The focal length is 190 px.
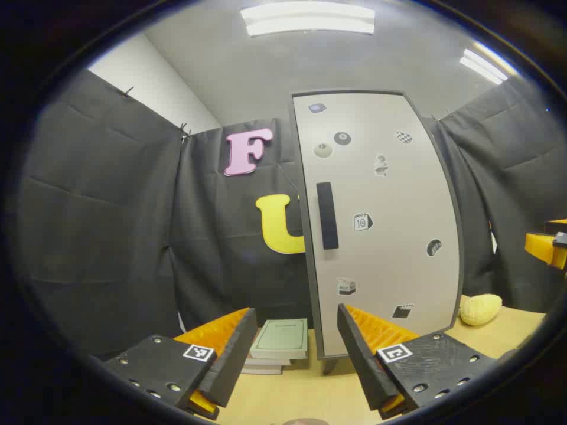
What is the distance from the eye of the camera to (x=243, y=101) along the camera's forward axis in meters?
1.986

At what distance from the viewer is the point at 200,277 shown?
0.854m

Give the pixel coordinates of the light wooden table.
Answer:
(298, 395)

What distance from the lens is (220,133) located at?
95.9cm

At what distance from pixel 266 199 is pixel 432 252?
2.342 ft

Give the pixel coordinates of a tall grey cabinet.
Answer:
(387,235)

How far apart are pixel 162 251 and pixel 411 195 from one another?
0.973m

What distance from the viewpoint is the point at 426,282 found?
30.1 cm

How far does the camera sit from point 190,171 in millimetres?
923

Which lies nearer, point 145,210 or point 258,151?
point 145,210

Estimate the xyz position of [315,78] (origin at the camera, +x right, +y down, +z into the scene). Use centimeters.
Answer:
(32.0, -171.9, 158.8)

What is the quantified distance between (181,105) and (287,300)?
196.3 centimetres

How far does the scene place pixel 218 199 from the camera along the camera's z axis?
911 millimetres

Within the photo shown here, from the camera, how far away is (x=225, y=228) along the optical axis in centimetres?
88.7

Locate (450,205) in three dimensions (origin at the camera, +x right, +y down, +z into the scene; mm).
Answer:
(387, -22, 313)

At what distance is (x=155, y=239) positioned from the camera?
28.04 inches

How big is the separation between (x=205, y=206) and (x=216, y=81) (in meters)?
1.794

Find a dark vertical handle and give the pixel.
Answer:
(327, 216)

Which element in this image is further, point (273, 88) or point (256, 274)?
point (273, 88)

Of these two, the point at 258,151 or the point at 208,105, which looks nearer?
the point at 258,151
